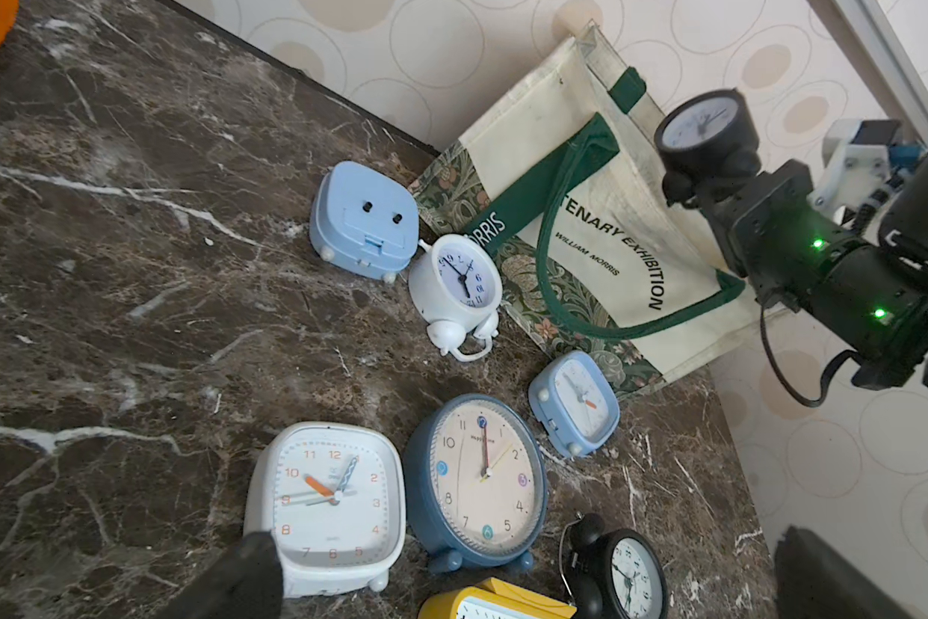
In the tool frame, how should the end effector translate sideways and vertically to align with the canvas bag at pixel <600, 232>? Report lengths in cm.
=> 6.7 to the right, then 8.4 down
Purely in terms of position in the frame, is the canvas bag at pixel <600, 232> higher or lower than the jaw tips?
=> higher
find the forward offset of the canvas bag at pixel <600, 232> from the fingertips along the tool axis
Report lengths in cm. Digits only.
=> 36.2
